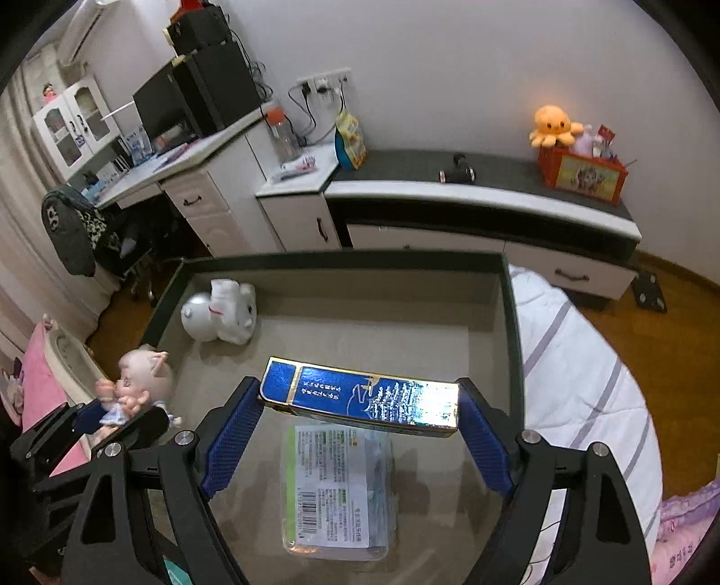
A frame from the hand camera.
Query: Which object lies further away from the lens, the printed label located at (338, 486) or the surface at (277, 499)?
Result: My answer is the surface at (277, 499).
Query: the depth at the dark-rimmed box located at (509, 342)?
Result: About 5.4 in from the camera.
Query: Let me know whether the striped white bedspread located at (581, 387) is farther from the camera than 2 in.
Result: Yes
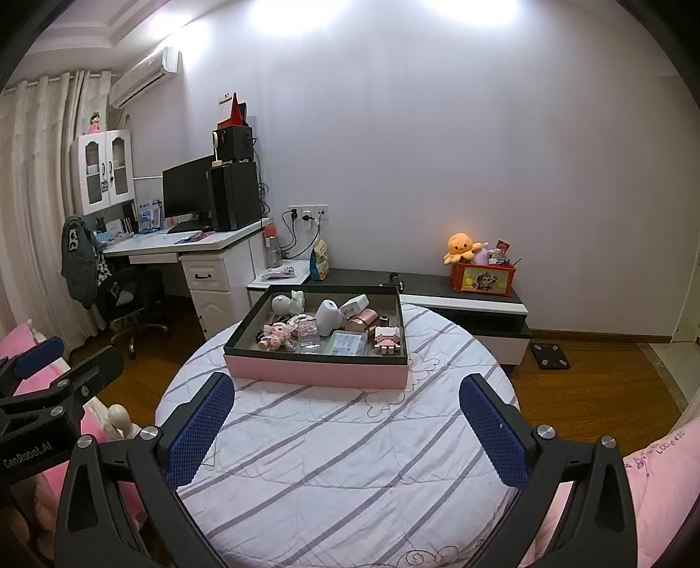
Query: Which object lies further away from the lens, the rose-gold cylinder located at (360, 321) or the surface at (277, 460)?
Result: My answer is the rose-gold cylinder located at (360, 321).
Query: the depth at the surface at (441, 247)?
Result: About 56.7 in from the camera.
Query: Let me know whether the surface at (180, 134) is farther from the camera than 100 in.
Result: No
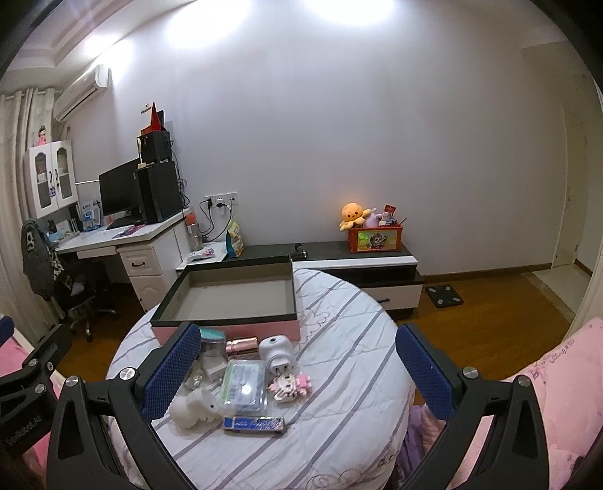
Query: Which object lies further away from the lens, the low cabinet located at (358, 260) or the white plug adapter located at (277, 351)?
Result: My answer is the low cabinet.
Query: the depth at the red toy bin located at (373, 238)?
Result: About 52.9 in from the camera.
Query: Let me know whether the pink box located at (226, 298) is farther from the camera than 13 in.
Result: Yes
